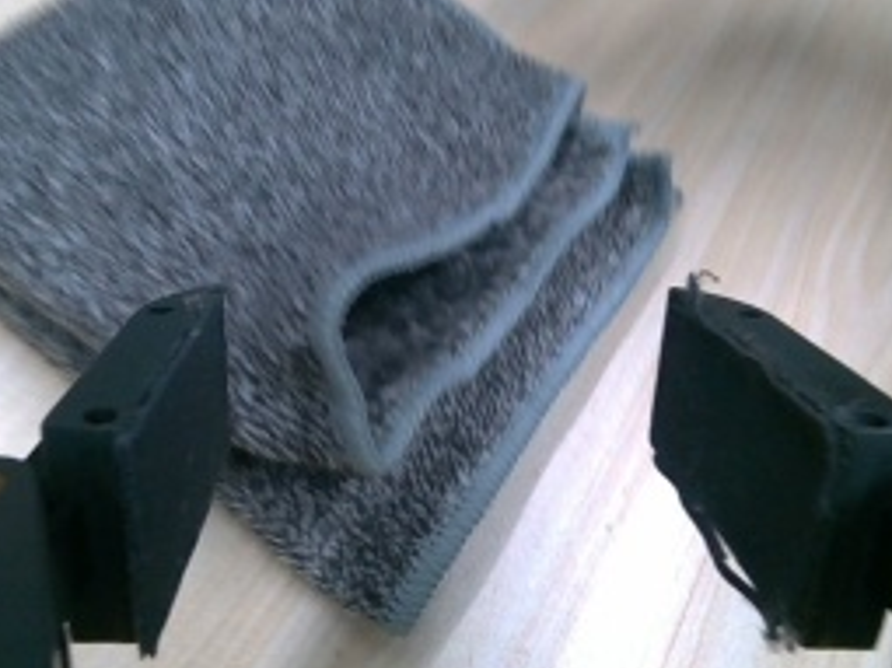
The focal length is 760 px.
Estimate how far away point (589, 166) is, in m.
0.20
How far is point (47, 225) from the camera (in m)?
0.16
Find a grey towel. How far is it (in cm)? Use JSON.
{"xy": [250, 124], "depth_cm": 18.0}
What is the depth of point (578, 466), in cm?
16.9
